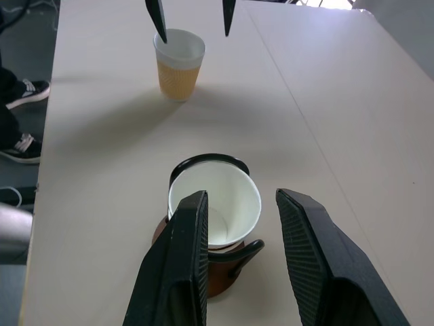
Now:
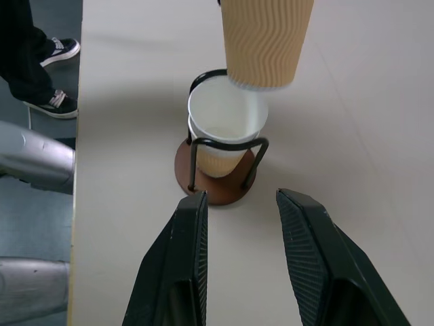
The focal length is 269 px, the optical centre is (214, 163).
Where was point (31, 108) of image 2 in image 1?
out of view
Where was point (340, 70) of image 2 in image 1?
[322, 132]
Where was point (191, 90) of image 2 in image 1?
[173, 177]
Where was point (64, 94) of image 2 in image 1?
[31, 138]
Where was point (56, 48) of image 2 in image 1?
[27, 90]
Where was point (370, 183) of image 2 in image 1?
hidden
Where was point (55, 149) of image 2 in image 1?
[12, 218]
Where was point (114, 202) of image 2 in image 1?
[77, 301]
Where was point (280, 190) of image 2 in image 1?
on the gripper
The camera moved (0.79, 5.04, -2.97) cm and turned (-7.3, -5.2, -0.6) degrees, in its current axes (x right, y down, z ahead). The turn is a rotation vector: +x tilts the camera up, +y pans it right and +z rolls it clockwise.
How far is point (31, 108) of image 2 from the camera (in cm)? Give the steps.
Same point in image 1: out of view, so can't triangulate
Depth by eye ≈ 115.2 cm
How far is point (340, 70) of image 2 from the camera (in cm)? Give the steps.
Same point in image 1: (322, 132)
Lens distortion: small
With the camera's turn undone = (322, 132) rotated by (7.3, 5.2, 0.6) degrees = (355, 96)
Disparity in y = 96 − 70 = 26 px
Pixels from centre = 96 − 163 = -67 px
Depth = (focal length × move down − pixels from centre × move ahead) / disparity = (269 × 5.04 − (-67) × (-2.97)) / 26 = (1355.76 − 198.99) / 26 = 1156.77 / 26 = 44.5 cm
